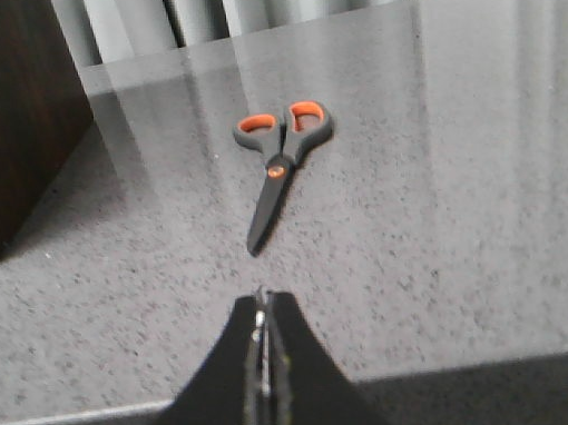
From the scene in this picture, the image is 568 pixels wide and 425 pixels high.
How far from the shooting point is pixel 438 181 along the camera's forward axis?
12.78 inches

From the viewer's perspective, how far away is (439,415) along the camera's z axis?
22.2cm

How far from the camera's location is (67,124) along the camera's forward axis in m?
0.47

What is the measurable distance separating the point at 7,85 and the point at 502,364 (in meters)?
0.36

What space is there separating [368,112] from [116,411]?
295 millimetres

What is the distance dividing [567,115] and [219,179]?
0.23m

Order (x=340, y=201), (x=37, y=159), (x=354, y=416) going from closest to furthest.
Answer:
(x=354, y=416)
(x=340, y=201)
(x=37, y=159)

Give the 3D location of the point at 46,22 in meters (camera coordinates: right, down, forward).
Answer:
(-0.204, -0.163, 0.458)

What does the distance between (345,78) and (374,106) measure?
8.1cm

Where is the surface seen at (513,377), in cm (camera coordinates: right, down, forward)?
(8.6, 6.2, 21.4)

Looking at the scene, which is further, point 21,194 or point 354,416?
point 21,194

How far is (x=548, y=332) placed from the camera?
217 mm

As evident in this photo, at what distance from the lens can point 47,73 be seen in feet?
1.46

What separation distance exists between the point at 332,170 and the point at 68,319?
0.603ft

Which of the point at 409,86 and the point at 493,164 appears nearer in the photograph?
the point at 493,164

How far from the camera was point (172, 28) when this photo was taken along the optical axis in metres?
0.76

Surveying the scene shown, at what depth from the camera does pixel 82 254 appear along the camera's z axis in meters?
0.33

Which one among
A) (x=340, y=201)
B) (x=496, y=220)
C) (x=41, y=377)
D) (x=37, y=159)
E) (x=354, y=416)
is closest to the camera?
(x=354, y=416)

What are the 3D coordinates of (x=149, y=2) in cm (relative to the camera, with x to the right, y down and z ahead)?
(-18.1, -28.3, 72.0)

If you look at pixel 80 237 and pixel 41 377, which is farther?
pixel 80 237

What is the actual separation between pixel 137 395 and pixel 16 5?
0.33 meters

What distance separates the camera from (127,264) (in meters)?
0.31

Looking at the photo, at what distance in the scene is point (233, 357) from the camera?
87 mm
